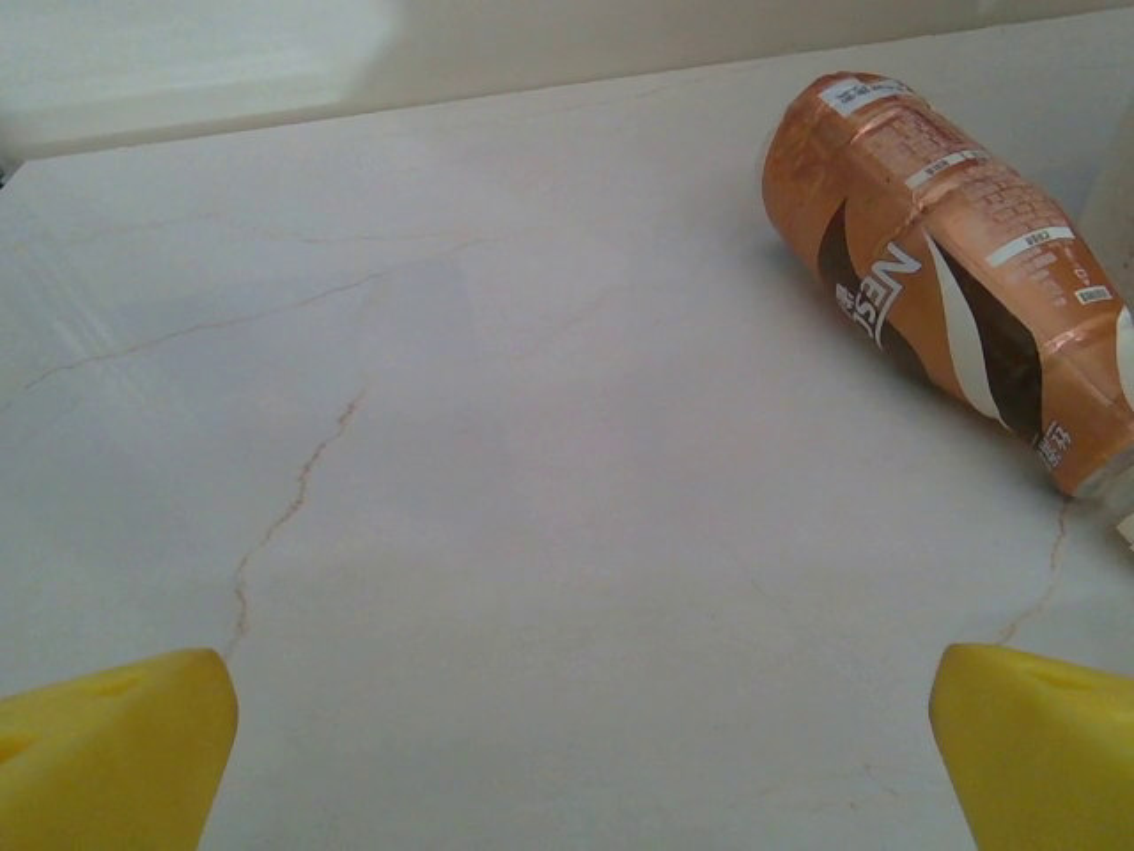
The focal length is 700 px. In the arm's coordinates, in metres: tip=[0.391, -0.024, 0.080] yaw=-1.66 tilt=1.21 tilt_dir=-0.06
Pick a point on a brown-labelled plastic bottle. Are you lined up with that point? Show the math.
Brown-labelled plastic bottle: pixel (957, 249)
Going straight down, the gripper lands at: (603, 817)
Gap right in the image ≈ 0.096 m
Gap up in the image ≈ 0.114 m
Image right, in the arm's axes = (cos(yaw), sin(yaw)) = (cos(-1.66), sin(-1.66)) = (-0.089, -0.996)
Image up, in the arm's axes = (-sin(yaw), cos(yaw)) = (0.996, -0.089)
Move = gap right × image right + gap up × image up = 0.096 × (-0.089, -0.996) + 0.114 × (0.996, -0.089) = (0.105, -0.106) m
New position = tip + move = (0.391, -0.024) + (0.105, -0.106) = (0.496, -0.130) m
Length of the move = √(0.105² + (-0.106)²) = 0.149 m
Lined up (within 0.02 m)? 0.149 ≥ 0.02, so no
